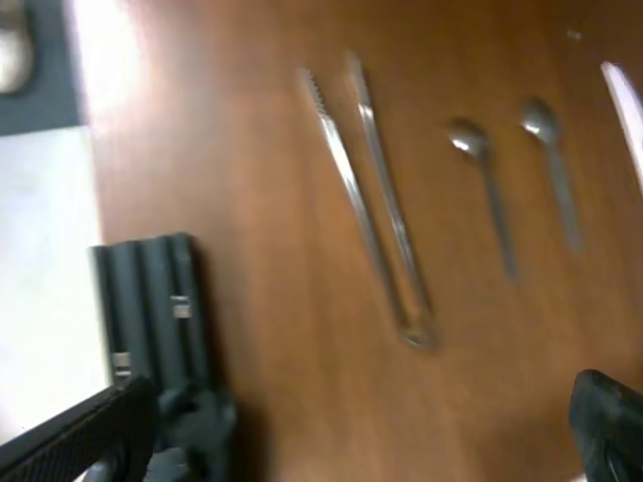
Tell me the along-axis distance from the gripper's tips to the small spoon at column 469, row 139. 28.0cm
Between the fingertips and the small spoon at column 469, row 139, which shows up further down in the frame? the fingertips
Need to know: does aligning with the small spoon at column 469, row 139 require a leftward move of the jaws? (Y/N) N
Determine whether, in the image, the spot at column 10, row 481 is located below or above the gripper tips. below
